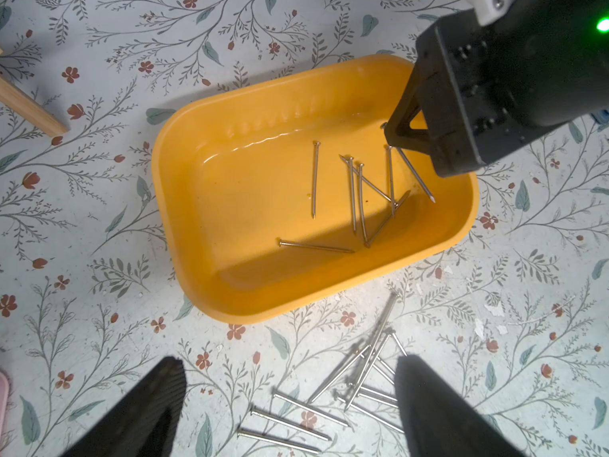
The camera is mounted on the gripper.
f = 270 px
Tell me whether the jaws would still fall short of the shallow mustard-yellow plastic storage box located at x=232, y=158 once pushed 9.2 cm along their axis.
Yes
In the wrist camera, up or down from the end effector centerline, how far is the shallow mustard-yellow plastic storage box located at x=232, y=158? Use centimetres. Count up as positive.
+1.6
Do we move right or left to line up with the shallow mustard-yellow plastic storage box located at x=232, y=158?
left
gap between jaw tips and the nail located at x=283, y=243? Use centimetres.
16.2
